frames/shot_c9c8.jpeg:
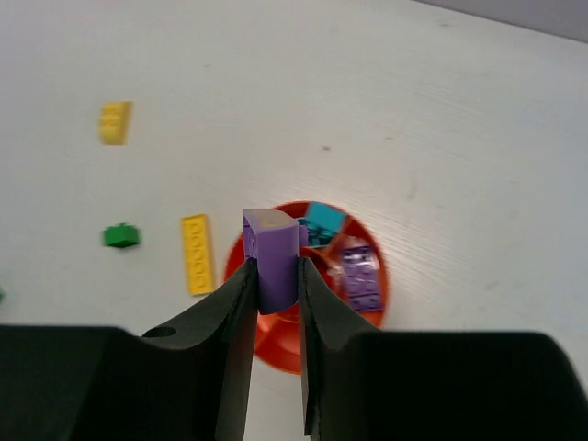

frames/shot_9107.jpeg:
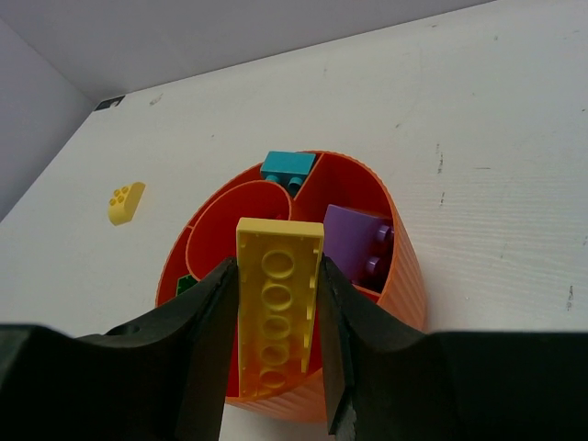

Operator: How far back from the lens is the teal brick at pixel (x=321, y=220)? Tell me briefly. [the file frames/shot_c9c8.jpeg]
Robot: 0.315 m, roughly.
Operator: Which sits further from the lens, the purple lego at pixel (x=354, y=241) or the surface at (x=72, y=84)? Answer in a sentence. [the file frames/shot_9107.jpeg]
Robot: My answer is the surface at (x=72, y=84).
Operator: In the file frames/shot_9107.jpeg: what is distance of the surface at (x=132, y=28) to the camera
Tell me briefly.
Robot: About 0.630 m.
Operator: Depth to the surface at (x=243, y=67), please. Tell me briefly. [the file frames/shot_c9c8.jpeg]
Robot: About 0.477 m.
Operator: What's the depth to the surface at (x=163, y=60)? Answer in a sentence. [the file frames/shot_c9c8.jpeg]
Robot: The surface at (x=163, y=60) sits about 0.506 m away.
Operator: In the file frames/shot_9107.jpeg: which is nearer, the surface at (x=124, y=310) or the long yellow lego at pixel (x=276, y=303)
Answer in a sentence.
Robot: I'd say the long yellow lego at pixel (x=276, y=303).
